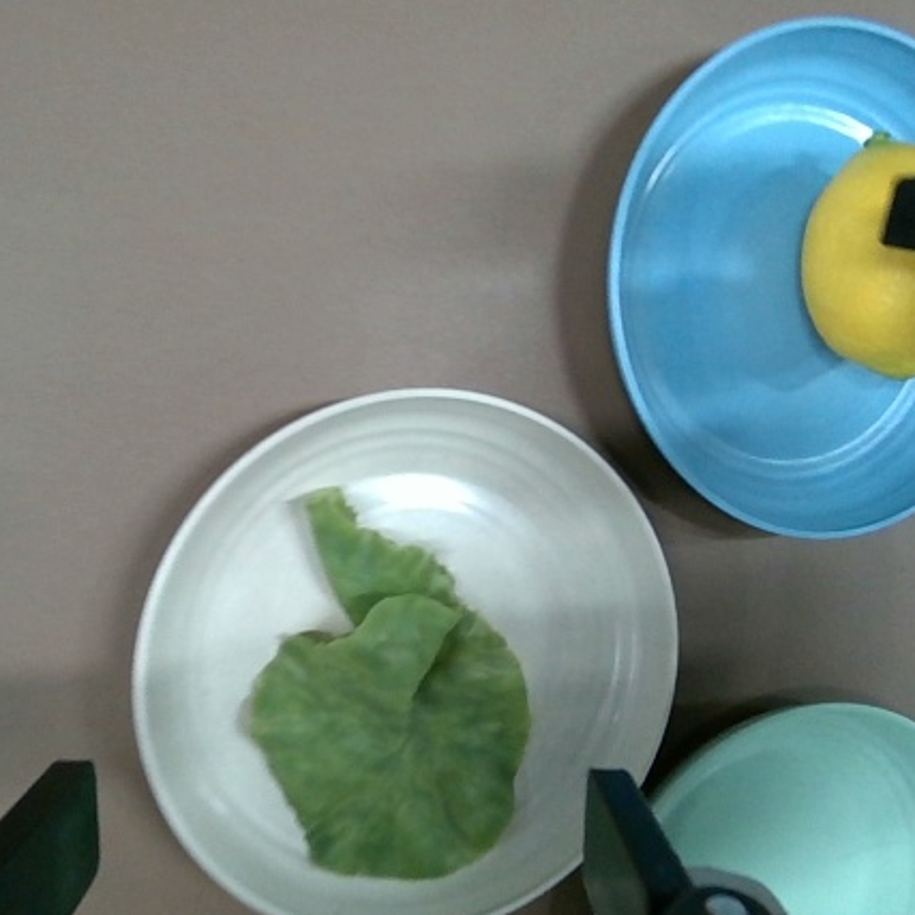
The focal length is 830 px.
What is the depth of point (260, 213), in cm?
28.8
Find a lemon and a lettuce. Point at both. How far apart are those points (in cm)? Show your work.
Lemon: pixel (890, 258), depth ≈ 29.7 cm
Lettuce: pixel (388, 723), depth ≈ 29.7 cm
Offset in the image plane ≈ 24.6 cm
Depth offset = 29.7 − 29.7 = 0.0 cm
Distance = √(offset in the image plane² + depth offset²) = √(24.6² + 0.0²) = 24.6 cm
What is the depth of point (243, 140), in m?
0.28
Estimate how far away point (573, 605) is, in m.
0.32
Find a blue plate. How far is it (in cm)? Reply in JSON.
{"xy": [731, 294], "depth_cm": 33.1}
